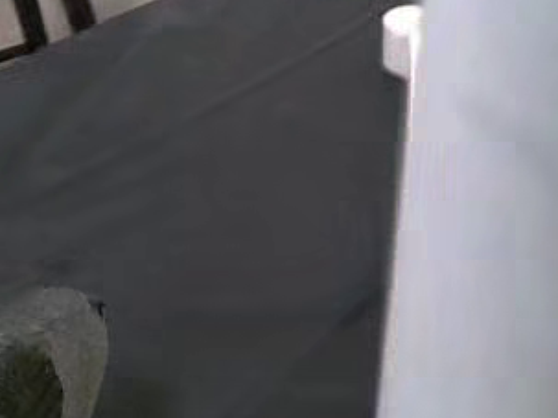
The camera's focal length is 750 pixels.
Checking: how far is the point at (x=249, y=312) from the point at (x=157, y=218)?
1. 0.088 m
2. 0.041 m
1
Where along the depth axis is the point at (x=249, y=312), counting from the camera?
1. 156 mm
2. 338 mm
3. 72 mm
2
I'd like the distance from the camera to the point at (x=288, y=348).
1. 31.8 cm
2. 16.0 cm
1
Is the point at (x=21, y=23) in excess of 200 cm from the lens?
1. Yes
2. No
2
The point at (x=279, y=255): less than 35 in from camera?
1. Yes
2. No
1
